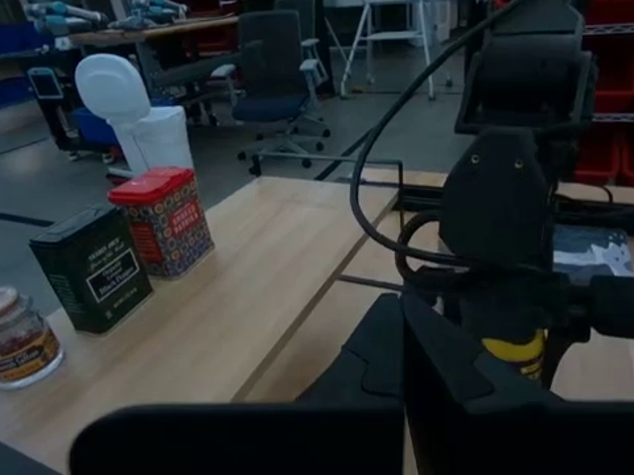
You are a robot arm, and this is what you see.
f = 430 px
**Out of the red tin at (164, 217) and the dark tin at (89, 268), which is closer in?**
the dark tin

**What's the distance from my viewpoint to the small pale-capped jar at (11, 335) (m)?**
0.265 m

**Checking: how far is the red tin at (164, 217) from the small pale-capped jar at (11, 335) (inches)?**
5.1 in

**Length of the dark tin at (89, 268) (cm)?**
8.4 cm

